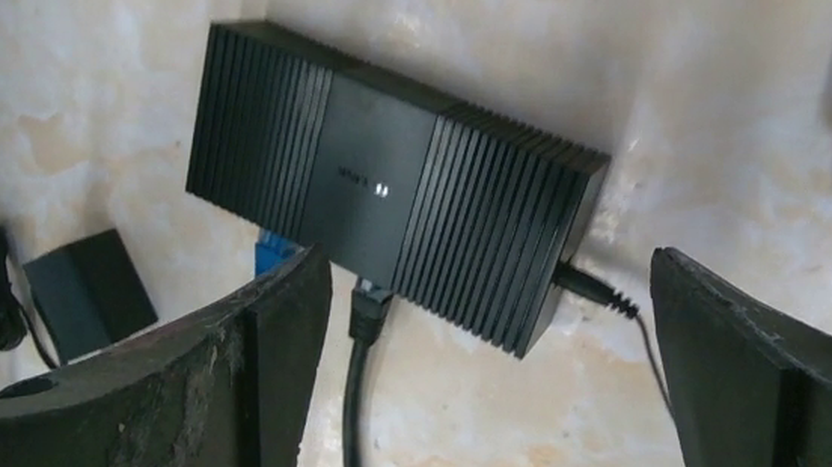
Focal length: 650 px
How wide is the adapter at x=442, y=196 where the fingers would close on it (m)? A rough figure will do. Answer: 0.07 m
